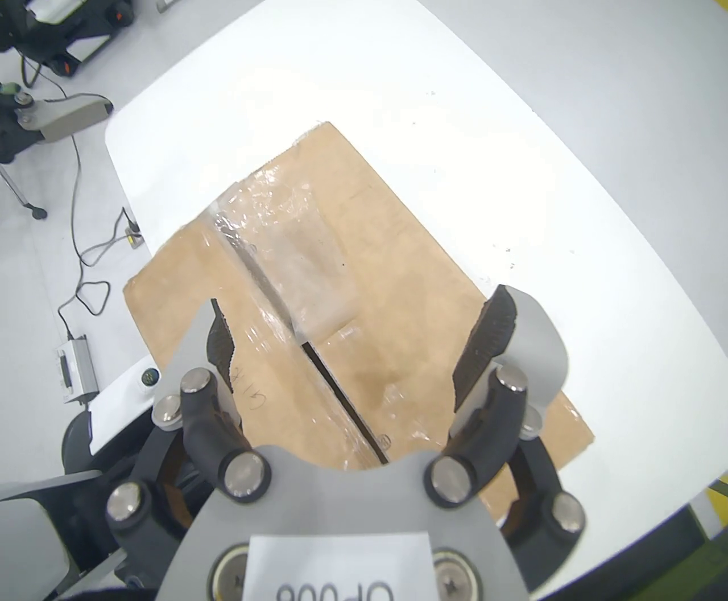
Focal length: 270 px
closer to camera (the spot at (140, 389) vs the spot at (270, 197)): The spot at (270, 197)
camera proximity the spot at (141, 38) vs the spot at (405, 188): The spot at (405, 188)
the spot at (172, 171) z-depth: 453 millimeters
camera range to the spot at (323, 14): 436 millimeters
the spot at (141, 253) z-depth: 1153 millimeters
